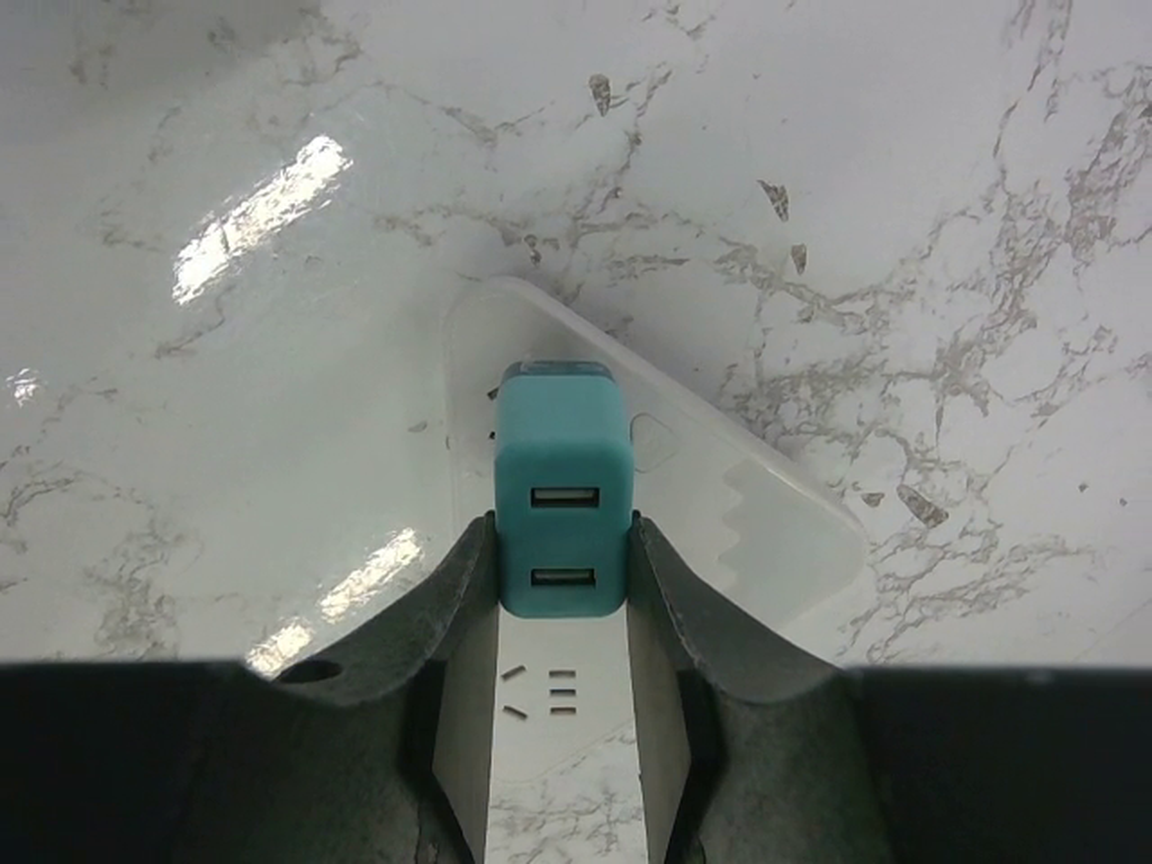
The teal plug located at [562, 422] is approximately 2.5 centimeters in width.
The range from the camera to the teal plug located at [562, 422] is 13.5 centimeters.
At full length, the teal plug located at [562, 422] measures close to 5.4 centimeters.
